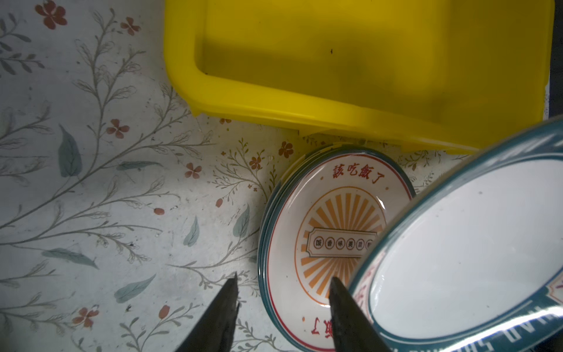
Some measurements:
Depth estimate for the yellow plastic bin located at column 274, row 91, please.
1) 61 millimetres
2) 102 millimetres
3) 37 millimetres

2) 102 millimetres

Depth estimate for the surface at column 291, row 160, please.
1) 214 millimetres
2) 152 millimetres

1) 214 millimetres

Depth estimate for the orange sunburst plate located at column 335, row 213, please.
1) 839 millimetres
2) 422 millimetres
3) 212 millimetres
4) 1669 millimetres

3) 212 millimetres

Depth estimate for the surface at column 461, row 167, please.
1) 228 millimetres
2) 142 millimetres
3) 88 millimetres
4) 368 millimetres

3) 88 millimetres

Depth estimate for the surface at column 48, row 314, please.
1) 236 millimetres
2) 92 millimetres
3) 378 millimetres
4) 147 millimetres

4) 147 millimetres

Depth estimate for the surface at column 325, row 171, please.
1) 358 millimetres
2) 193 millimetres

2) 193 millimetres

